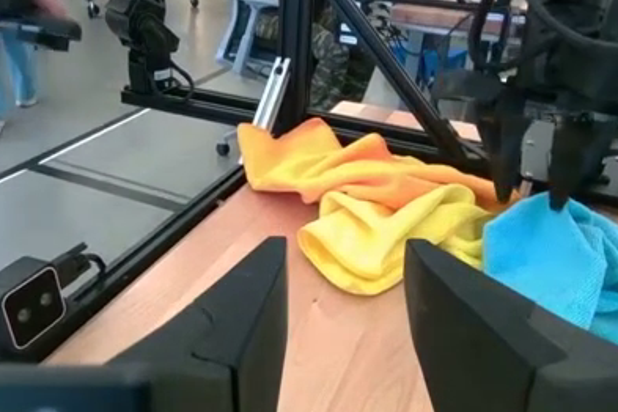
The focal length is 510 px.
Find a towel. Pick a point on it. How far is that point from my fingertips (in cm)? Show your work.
Where the fingertips would meet: pixel (352, 266), depth ≈ 10.9 cm
Towel: pixel (393, 198), depth ≈ 46.4 cm
Forward = object depth − fingertip depth = 46.4 − 10.9 = 35.5 cm
Right of the fingertips ≈ 7.2 cm
Down from the fingertips ≈ -0.2 cm
Total distance = √(forward² + right² + down²) = √(35.5² + 7.2² + (-0.2)²) = 36.2 cm
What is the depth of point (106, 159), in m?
2.293
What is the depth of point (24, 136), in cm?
248.3
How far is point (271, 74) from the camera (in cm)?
65.5
